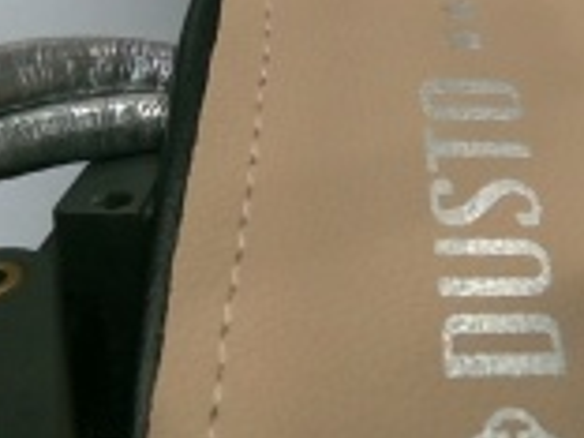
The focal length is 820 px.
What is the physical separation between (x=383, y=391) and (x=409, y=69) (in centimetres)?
3.4

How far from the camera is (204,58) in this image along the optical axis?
82 mm

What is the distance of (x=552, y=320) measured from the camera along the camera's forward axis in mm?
63

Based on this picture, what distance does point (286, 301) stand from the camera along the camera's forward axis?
0.214 feet

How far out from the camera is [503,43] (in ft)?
0.27

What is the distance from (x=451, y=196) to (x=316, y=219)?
1.2 cm

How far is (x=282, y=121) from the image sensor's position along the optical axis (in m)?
0.08

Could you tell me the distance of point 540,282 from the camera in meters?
0.07

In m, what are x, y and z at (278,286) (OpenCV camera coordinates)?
(-0.001, 0.005, 0.066)

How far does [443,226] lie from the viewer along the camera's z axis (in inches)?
2.72

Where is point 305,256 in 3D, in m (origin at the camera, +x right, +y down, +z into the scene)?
(0.001, 0.003, 0.068)

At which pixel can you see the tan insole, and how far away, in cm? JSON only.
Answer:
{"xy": [458, 162], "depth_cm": 7.3}

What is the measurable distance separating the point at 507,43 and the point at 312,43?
2.0cm

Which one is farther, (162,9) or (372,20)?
(162,9)

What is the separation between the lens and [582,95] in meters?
0.08

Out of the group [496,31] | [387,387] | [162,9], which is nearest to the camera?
[387,387]

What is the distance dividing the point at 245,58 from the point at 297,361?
0.03 m

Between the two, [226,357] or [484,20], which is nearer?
[226,357]
